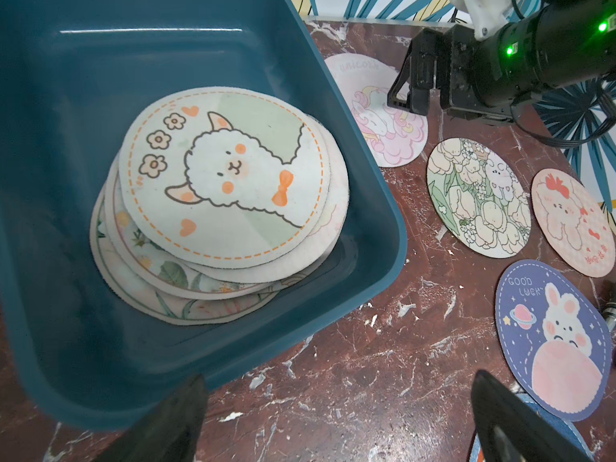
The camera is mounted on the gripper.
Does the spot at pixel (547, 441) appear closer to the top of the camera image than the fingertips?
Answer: No.
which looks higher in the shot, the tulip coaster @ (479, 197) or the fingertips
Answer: The tulip coaster @ (479, 197).
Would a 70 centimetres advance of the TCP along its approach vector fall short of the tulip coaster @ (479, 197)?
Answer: No.
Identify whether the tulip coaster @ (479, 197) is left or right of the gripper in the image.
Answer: Right.
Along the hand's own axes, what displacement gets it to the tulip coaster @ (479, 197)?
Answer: Right 20.2 centimetres, then down 4.7 centimetres, then forward 30.0 centimetres.
